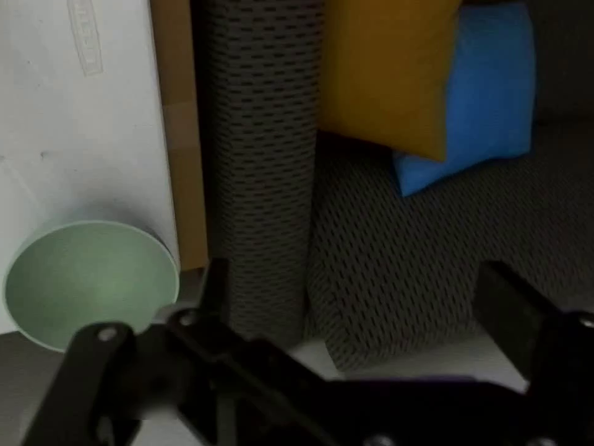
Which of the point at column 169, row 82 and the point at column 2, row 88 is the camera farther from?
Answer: the point at column 169, row 82
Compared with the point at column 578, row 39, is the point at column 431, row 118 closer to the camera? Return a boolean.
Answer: true
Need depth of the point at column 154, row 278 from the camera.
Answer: 45.7 cm
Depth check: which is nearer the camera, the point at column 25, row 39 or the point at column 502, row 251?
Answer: the point at column 25, row 39
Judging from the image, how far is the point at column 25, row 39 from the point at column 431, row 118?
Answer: 47.3 cm
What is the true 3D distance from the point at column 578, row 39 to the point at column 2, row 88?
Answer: 90.8 cm
